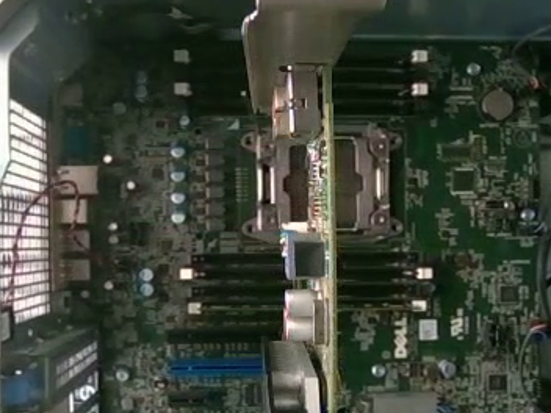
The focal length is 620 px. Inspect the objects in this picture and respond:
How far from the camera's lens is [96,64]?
15.72 inches

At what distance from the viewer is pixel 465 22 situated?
0.377 m

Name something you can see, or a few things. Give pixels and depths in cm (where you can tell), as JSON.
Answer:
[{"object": "motherboard", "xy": [459, 190], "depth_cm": 40.4}, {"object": "gpu", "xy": [313, 349]}]

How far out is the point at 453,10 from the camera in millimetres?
358

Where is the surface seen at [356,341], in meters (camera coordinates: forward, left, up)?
(0.395, -0.052, -0.088)

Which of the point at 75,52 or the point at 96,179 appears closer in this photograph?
the point at 75,52

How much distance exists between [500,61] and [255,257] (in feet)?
0.667

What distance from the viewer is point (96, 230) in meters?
0.385

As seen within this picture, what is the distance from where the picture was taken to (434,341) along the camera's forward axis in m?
0.397

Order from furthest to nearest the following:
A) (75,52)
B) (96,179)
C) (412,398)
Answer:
(412,398) > (96,179) > (75,52)

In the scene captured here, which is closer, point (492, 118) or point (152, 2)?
point (152, 2)

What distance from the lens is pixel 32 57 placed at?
0.291 meters

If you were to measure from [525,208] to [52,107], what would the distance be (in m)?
0.303

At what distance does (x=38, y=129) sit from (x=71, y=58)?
44 millimetres

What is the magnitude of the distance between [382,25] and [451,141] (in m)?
0.086

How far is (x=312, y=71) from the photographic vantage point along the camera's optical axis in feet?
0.477

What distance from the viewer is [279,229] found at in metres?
0.391

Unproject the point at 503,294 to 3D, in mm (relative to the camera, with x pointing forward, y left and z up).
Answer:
(400, -149, -58)
